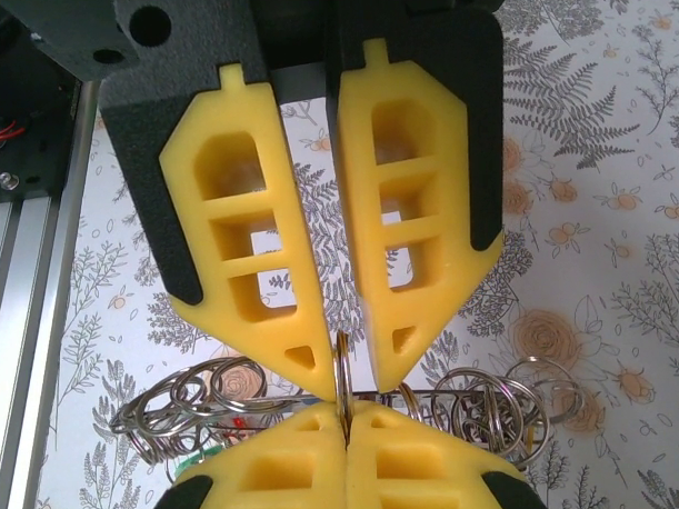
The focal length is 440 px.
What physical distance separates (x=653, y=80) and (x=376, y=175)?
409mm

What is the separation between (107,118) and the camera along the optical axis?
0.225 feet

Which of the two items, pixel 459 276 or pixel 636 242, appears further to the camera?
pixel 636 242

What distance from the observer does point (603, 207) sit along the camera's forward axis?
310 millimetres

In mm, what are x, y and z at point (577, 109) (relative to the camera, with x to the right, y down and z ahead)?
(195, -119, 353)

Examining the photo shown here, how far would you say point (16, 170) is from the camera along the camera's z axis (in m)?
0.34

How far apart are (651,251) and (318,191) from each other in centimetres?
23.6

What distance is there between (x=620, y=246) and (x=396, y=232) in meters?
0.28

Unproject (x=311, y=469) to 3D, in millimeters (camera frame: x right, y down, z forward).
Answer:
(-4, 35, 69)

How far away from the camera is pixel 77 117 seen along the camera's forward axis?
0.37 m

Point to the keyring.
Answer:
[488,409]

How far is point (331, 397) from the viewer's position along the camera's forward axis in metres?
0.09

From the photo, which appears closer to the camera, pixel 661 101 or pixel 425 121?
pixel 425 121

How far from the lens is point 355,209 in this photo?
79mm

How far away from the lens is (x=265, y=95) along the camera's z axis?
70 millimetres

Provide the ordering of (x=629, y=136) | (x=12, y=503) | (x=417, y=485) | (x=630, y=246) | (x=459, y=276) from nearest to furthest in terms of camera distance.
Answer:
(x=417, y=485) < (x=459, y=276) < (x=12, y=503) < (x=630, y=246) < (x=629, y=136)

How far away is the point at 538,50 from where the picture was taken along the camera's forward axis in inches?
15.18

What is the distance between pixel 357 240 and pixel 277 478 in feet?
0.14
